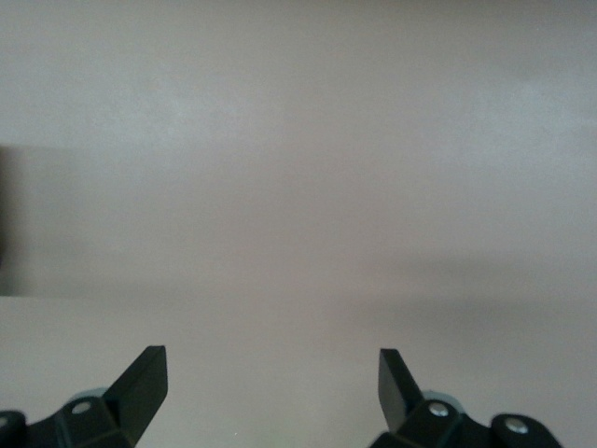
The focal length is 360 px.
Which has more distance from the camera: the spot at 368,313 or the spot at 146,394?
spot at 368,313
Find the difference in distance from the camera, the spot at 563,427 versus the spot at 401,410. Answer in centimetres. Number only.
49.4
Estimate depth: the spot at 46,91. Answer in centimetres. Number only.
56.4
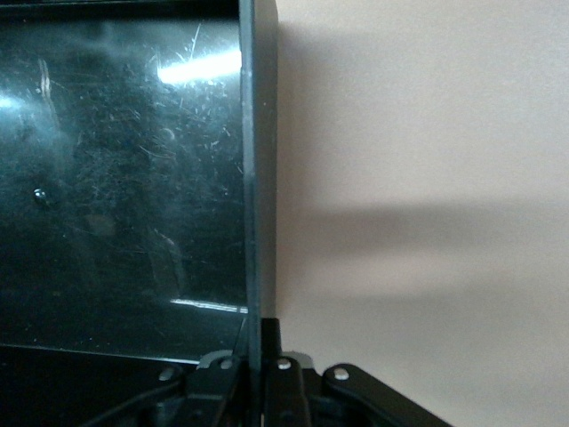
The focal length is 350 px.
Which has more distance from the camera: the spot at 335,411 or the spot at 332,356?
spot at 332,356
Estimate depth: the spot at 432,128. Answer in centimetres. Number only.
20.7
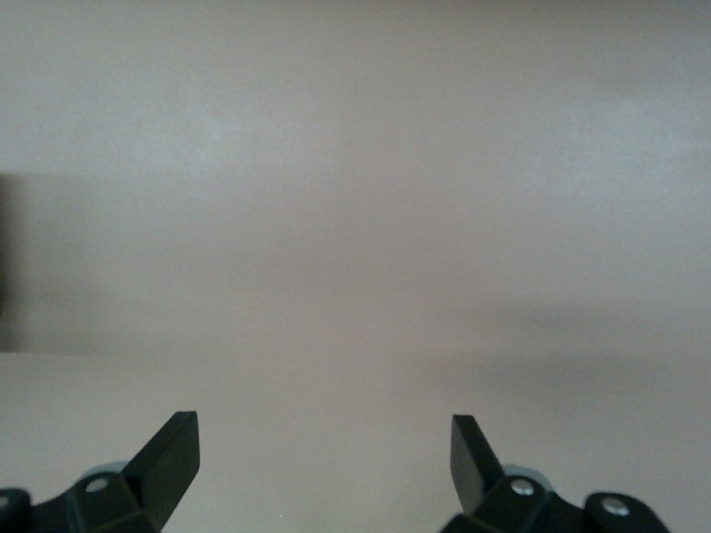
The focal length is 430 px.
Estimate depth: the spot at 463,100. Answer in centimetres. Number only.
54.2
